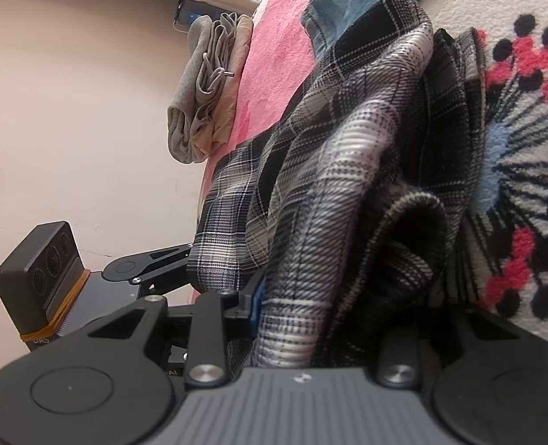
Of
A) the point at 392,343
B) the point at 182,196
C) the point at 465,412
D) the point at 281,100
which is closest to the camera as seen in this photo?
the point at 465,412

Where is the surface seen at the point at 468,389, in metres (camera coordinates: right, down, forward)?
(0.036, 0.032, 0.048)

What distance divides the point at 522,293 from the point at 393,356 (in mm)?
53

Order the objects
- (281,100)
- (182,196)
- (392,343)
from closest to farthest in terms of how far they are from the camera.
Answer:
1. (392,343)
2. (281,100)
3. (182,196)

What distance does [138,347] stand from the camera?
68 mm

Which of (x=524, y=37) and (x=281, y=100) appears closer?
(x=524, y=37)

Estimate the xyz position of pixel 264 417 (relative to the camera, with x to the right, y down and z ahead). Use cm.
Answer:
(-0.2, 3.4, 5.0)

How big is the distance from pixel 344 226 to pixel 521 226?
61mm

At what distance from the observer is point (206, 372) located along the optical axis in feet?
0.20

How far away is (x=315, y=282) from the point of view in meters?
0.08

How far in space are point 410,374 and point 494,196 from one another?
0.07m

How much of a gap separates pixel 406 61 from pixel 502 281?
7.6 centimetres

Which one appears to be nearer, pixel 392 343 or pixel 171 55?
pixel 392 343

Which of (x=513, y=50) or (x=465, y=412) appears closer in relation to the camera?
(x=465, y=412)

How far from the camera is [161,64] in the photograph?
149.0cm

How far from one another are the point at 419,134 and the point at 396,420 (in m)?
0.09

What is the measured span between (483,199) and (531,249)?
2.6 cm

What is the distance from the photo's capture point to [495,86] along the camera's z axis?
0.10m

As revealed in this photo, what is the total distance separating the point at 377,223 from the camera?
82 mm

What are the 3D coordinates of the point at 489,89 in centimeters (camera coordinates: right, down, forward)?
(8.0, -5.1, 9.6)

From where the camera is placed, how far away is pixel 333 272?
0.08 meters

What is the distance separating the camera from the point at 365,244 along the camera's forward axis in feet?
0.27

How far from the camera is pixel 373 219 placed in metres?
0.08
